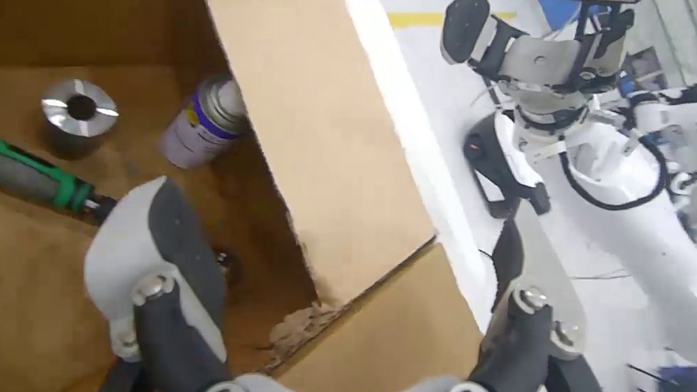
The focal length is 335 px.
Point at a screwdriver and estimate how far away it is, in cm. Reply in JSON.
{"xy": [15, 172], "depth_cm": 18.6}
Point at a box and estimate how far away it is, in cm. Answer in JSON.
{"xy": [286, 47], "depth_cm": 19.6}
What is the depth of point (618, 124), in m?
0.336
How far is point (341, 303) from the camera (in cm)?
18.0
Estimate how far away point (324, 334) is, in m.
0.165
